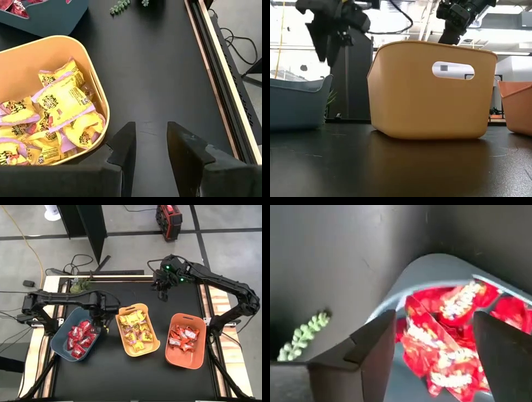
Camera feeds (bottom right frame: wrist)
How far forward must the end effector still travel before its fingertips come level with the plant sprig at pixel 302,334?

14.7 cm

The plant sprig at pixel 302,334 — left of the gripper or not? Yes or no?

yes

